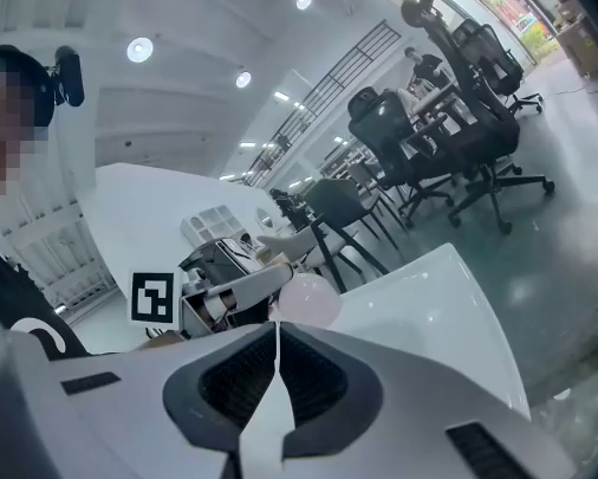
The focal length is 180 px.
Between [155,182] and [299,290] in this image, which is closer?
[299,290]

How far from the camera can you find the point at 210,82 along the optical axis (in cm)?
399.8

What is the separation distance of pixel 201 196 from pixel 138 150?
11.604 feet

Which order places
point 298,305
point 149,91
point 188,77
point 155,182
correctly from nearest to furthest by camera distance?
point 298,305
point 155,182
point 149,91
point 188,77

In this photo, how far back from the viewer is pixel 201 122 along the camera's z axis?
16.083 ft

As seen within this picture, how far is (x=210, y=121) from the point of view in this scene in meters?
5.082

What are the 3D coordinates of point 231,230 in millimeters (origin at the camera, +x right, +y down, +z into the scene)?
(-1231, -170, 3073)

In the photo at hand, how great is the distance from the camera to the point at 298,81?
4969 mm

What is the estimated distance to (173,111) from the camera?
3.897 m

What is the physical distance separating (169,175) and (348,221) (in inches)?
137.15

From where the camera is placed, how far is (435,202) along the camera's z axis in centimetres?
148.4

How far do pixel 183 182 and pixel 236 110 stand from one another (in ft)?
13.479

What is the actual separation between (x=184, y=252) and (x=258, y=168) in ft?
17.241

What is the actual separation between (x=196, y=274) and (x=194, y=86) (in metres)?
6.573

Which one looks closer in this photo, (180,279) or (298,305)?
(180,279)

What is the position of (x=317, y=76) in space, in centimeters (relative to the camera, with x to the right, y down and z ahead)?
(77.3, -548.5, 475.4)

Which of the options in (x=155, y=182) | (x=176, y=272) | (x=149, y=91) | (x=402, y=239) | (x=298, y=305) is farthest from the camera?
(x=149, y=91)

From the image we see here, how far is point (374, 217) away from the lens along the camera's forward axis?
1.369 meters

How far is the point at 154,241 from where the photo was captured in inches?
79.42

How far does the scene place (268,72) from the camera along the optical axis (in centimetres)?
454.5

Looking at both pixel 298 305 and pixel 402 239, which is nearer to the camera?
pixel 298 305

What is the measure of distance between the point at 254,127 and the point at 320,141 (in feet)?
8.548

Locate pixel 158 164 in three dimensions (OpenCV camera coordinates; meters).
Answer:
(-4.820, -2.612, 4.790)
